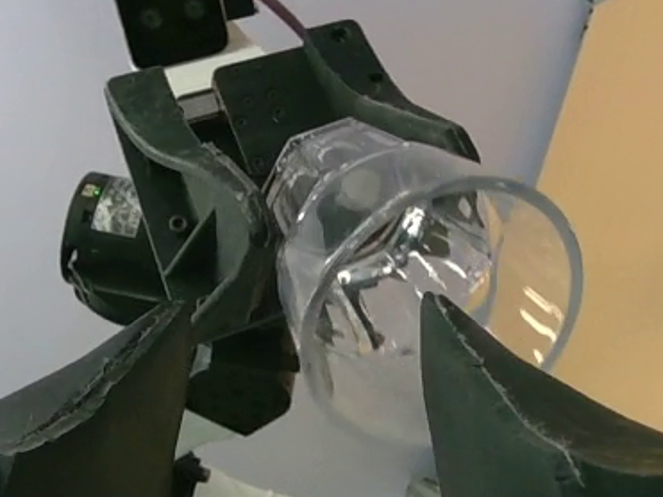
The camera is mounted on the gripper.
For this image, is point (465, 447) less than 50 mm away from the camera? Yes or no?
No
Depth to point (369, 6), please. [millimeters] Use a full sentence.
Relative to the camera, point (369, 6) sits at a depth of 919 mm.
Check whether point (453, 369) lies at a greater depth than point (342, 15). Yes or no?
No
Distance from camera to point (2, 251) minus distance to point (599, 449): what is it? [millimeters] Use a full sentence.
Along the viewing axis, point (2, 251) lies beyond point (599, 449) by 689 mm.
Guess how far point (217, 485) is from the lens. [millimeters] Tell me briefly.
The depth of point (217, 485) is 569 mm.
